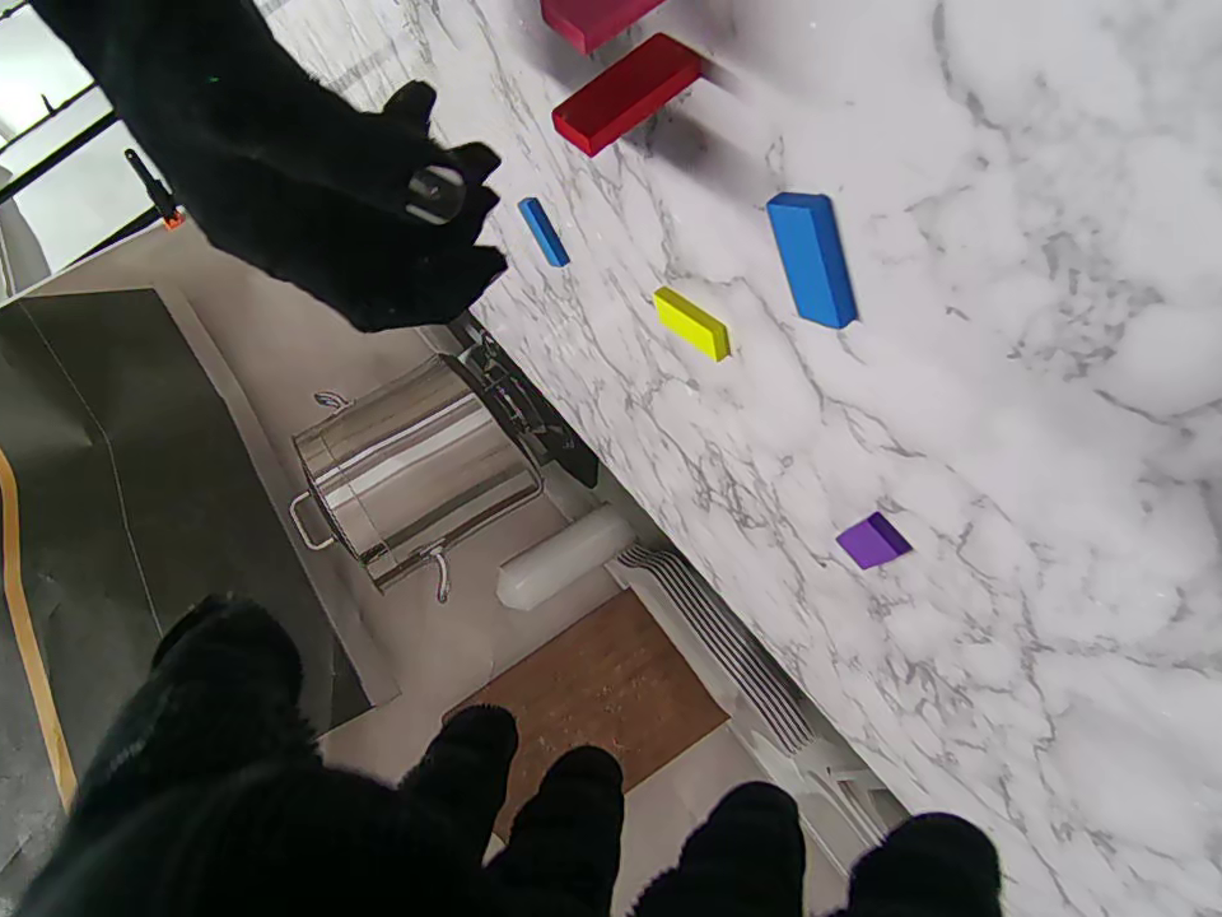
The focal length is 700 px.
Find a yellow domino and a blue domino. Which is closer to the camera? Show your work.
Yellow domino: at (681, 316), depth: about 32.5 cm
Blue domino: at (801, 212), depth: about 20.4 cm
Depths: 20.4 < 32.5
Answer: blue domino
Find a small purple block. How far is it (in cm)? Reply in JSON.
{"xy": [873, 543], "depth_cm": 30.5}
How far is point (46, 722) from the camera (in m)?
0.773
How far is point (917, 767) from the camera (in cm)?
48.6
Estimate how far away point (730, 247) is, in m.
0.263
